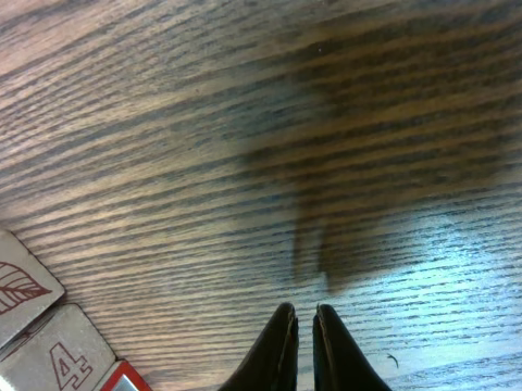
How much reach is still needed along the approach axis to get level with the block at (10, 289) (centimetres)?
1.8cm
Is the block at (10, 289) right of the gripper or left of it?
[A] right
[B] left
B
